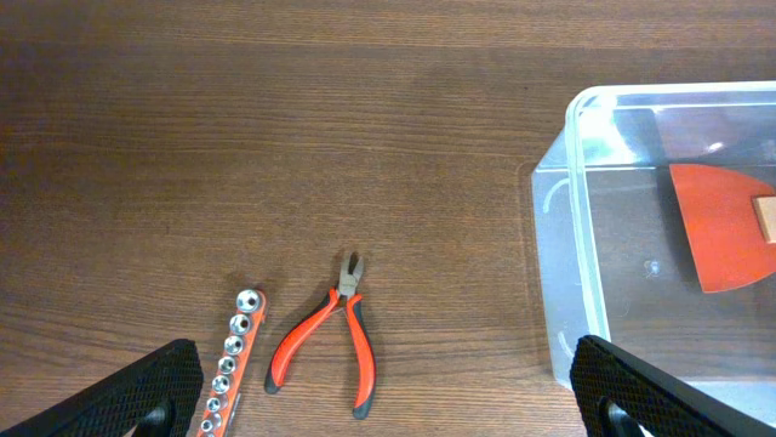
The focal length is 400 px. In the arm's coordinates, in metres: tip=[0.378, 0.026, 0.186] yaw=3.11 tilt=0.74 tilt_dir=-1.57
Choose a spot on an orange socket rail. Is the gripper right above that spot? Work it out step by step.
Orange socket rail: at (230, 372)
Going straight down, the gripper lands at: (393, 343)
Error right in the picture ≈ -0.108 m
Error up in the picture ≈ -0.019 m
Picture right, in the arm's axes = (cos(yaw), sin(yaw)) = (cos(3.11), sin(3.11)) = (-1.000, 0.032)
Picture up, in the arm's axes = (-sin(yaw), cos(yaw)) = (-0.032, -1.000)
Move = error right × picture right + error up × picture up = -0.108 × (-1.000, 0.032) + (-0.019) × (-0.032, -1.000) = (0.109, 0.016) m
Goal = tip + move = (0.378, 0.026) + (0.109, 0.016) = (0.487, 0.042) m
Distance to move = √(0.109² + 0.016²) = 0.110 m
Lined up (within 0.02 m)? 0.110 ≥ 0.02, so no
